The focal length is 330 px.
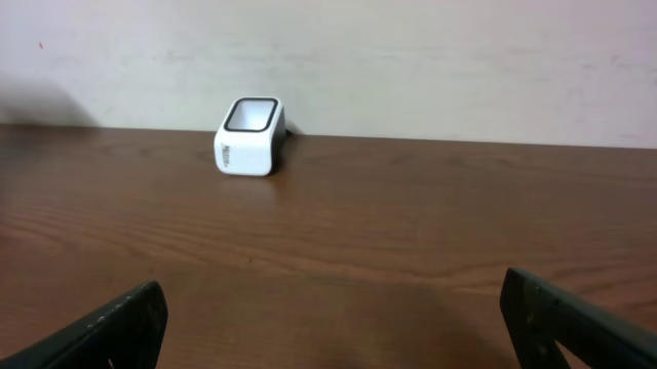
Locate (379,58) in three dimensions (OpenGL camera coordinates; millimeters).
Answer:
(87, 202, -540)

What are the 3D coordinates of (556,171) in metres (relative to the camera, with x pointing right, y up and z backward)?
(0.337, 0.017, -0.482)

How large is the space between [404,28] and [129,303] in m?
0.536

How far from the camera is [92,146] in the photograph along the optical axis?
2.041 feet

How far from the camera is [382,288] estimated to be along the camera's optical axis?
1.012 feet

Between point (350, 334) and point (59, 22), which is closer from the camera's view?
point (350, 334)

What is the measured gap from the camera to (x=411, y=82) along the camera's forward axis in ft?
1.805

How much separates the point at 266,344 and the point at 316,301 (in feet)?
0.187

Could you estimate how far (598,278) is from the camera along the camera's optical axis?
309 mm

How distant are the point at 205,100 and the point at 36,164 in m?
0.301

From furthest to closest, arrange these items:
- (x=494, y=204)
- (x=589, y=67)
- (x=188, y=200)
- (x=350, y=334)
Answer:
1. (x=589, y=67)
2. (x=188, y=200)
3. (x=494, y=204)
4. (x=350, y=334)

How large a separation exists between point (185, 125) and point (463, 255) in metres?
0.572

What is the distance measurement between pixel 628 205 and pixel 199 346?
1.650 ft

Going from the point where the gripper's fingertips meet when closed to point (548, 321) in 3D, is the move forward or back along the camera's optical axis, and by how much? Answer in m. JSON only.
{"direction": "back", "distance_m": 0.019}

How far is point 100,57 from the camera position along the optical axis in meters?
0.630

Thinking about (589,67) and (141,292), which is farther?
(589,67)

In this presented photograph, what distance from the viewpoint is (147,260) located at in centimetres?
35.1

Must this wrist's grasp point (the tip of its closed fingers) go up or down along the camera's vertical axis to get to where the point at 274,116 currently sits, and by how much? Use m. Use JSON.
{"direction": "up", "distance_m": 0.136}

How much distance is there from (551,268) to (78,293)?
17.99 inches

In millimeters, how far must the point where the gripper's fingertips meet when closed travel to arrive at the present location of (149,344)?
47

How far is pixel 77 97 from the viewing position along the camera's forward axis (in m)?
0.685

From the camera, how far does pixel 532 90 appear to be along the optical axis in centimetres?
52.2

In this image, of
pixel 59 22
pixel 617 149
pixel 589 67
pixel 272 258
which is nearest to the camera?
pixel 272 258

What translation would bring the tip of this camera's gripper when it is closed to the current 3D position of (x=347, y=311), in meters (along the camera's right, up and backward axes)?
(0.019, -0.076, -0.194)

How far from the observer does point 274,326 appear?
0.278 metres

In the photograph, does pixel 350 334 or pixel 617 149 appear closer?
pixel 350 334

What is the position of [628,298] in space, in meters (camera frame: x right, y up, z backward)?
(0.264, -0.101, -0.288)
